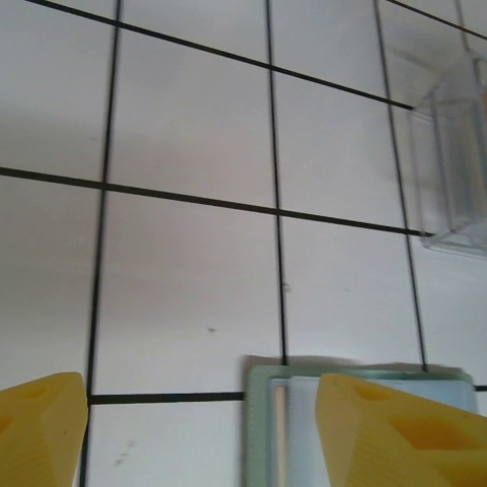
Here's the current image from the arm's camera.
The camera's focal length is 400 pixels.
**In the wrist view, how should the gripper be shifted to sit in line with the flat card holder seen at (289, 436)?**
4.5 centimetres right; 10.1 centimetres down

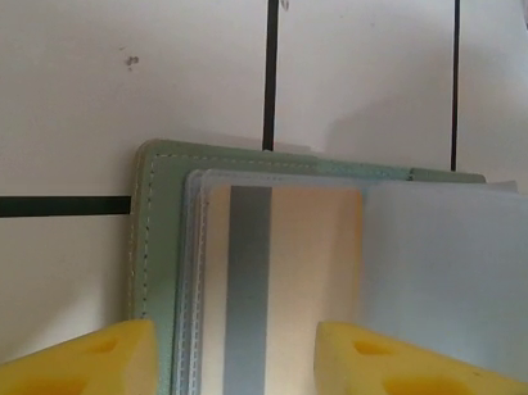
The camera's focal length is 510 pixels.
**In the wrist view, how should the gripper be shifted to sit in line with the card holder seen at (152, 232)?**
1.8 centimetres left; 0.9 centimetres up

